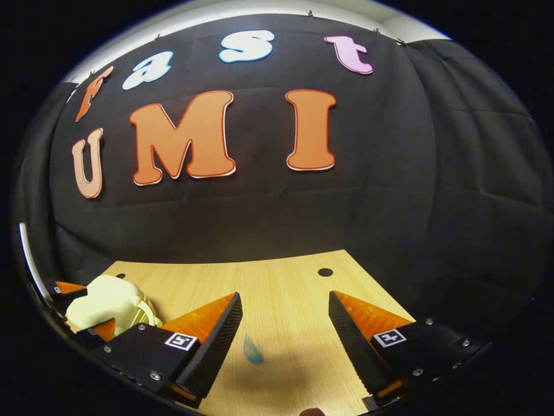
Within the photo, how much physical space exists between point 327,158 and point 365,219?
12.09 inches

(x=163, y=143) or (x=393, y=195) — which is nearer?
(x=163, y=143)

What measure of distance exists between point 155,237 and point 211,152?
0.416 m

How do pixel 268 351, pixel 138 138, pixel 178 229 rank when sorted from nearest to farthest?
pixel 268 351 < pixel 138 138 < pixel 178 229

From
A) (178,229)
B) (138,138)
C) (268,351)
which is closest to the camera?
(268,351)

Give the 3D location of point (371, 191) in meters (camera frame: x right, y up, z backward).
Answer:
(0.348, 0.070, -0.614)

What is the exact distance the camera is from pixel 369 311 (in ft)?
0.315

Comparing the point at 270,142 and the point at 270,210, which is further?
the point at 270,210

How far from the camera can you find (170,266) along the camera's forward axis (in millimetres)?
638

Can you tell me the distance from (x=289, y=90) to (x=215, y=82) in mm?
232

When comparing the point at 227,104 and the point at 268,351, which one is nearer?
the point at 268,351

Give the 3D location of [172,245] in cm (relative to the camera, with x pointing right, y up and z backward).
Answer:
(-39.0, -15.5, -60.1)

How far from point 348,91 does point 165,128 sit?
60.4 cm

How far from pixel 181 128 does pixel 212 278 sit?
1.823 feet

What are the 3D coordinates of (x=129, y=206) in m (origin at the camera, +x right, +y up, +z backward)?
(-0.535, 0.011, -0.515)

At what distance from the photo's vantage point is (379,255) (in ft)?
2.370

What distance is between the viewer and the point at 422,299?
508mm

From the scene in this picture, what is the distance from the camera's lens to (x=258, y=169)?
21.19 inches

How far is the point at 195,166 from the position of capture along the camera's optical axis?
504 millimetres

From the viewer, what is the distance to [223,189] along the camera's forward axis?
0.545 metres

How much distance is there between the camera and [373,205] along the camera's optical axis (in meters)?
0.637

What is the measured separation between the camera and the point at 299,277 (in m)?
0.546

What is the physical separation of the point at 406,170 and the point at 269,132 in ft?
1.784
